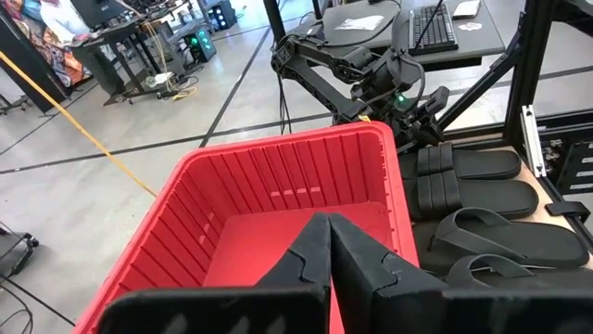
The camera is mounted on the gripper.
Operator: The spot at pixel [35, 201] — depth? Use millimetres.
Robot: Approximately 2946 millimetres.
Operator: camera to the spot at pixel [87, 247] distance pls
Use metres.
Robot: The spot at pixel [87, 247] sits about 2.215 metres away.
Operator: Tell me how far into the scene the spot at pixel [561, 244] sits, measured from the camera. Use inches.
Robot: The spot at pixel [561, 244] sits about 19.1 inches away.
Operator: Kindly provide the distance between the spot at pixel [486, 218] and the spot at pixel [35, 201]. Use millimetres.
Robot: It comes to 3818 millimetres.
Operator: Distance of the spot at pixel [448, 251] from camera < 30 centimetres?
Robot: no
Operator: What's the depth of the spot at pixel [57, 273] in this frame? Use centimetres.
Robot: Its depth is about 209.1 centimetres.
